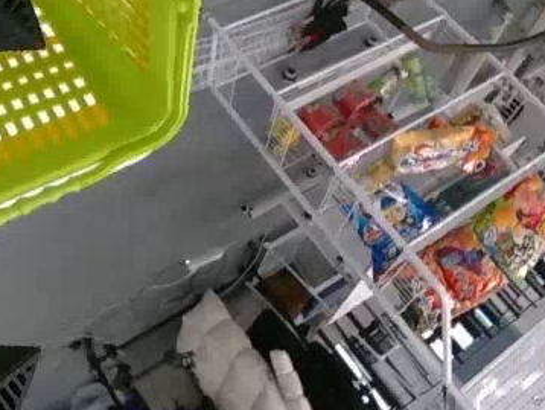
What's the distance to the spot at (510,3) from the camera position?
10.6 ft
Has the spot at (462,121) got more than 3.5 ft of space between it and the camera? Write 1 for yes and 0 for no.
1
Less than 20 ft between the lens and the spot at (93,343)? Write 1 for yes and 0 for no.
1
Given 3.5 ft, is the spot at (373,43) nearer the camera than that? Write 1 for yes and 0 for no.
0
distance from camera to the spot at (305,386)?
11.0 ft
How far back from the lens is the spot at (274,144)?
5.8 ft
